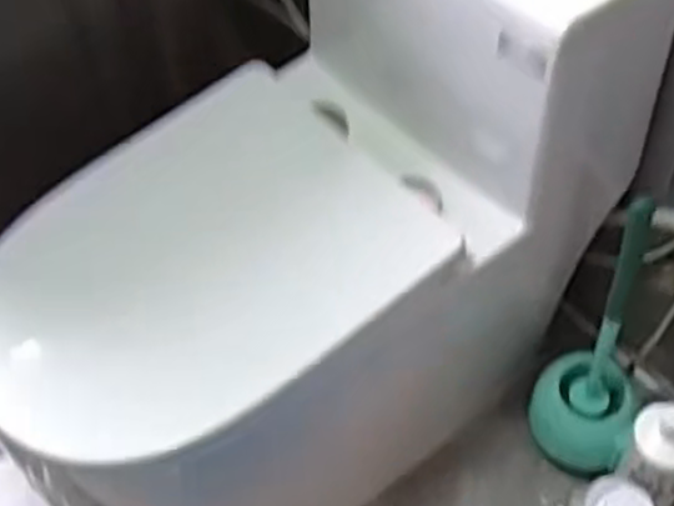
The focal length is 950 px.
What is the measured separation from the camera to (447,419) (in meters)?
1.245

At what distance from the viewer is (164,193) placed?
1.072 metres

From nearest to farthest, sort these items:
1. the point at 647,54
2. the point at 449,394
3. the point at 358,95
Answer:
1. the point at 647,54
2. the point at 358,95
3. the point at 449,394

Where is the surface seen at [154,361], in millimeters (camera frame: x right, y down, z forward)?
(-209, 124, 1095)

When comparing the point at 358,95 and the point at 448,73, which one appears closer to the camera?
the point at 448,73

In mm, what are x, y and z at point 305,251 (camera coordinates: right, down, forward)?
(-39, -2, 1159)

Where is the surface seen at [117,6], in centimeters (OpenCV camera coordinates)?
(-24.7, -27.7, 105.5)

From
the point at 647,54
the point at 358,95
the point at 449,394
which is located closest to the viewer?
the point at 647,54

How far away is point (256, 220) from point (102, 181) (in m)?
0.190

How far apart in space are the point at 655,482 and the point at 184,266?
57.8 centimetres

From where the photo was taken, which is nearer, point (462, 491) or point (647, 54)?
point (647, 54)

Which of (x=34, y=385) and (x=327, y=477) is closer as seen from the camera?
(x=34, y=385)

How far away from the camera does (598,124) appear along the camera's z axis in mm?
1018

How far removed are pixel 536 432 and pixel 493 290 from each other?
0.724ft

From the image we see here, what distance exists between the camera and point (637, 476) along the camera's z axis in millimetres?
1054

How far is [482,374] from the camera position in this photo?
4.043ft

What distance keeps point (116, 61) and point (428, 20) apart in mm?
374

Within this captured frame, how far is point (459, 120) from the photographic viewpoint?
0.991 meters

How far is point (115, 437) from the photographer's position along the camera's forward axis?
108.2cm

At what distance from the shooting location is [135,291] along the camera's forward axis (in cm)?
107.3

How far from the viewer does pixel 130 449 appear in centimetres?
109.4

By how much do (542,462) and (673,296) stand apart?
0.298m

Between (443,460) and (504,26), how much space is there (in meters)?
0.628
